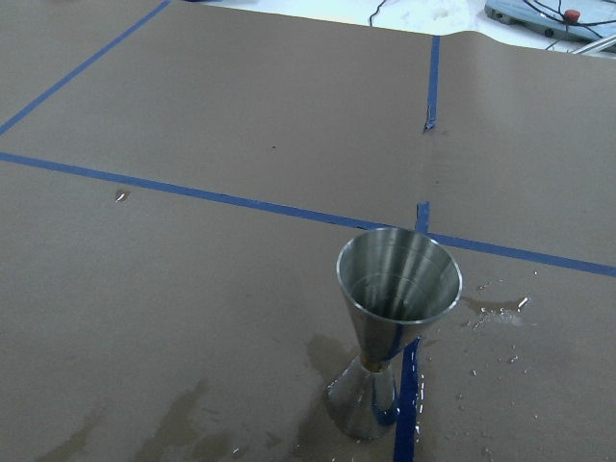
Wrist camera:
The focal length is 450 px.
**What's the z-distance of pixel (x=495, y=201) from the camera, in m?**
0.382 metres

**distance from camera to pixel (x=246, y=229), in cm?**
34.8 centimetres

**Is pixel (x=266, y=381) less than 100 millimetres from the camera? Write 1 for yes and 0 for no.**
0

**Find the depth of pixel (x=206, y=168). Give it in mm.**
400 millimetres

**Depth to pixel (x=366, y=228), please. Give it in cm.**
35.4 centimetres

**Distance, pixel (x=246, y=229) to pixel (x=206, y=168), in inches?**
3.4 inches

